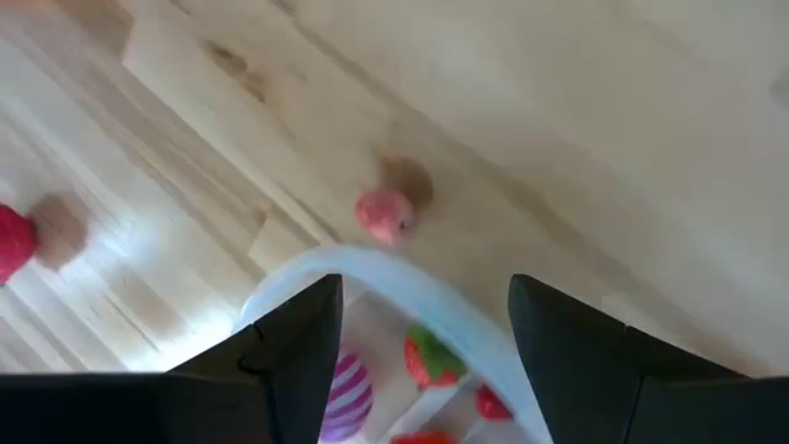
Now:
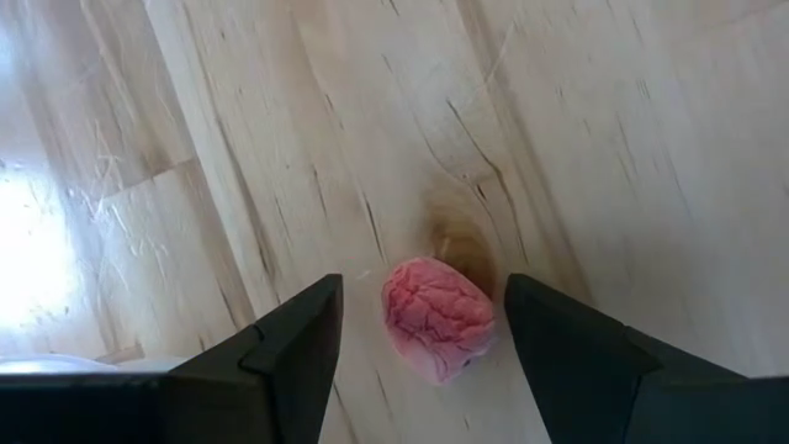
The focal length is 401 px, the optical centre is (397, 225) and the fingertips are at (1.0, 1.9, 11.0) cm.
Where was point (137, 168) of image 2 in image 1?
[254, 223]
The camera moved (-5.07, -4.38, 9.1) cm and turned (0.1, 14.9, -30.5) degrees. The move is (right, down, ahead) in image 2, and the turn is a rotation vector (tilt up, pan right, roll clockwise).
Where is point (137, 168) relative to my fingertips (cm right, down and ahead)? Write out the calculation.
Same point in image 1: (254, 223)
Lens distortion: small
Corrected for the turn = (254, 223) rotated by (-0.1, -14.9, 30.5) degrees = (152, 112)
Parallax in y = 112 - 168 = -56 px
Pixels from centre = 112 - 225 = -113 px
Depth = (focal length · move down - pixels from centre · move ahead) / parallax = (401 · (-4.38) - (-113) · 9.1) / (-56) = (-1756.38 - (-1028.3)) / (-56) = -728.08 / (-56) = 13.0 cm
Right of the camera ≈ -8.6 cm
Down from the camera ≈ -1.9 cm
Offset = (right, down, depth) - fingertips = (-8.6, -1.9, 13.0) - (1.0, 1.9, 11.0) = (-9.6, -3.8, 2.0) cm
Would closing now pinch that exact spot? no
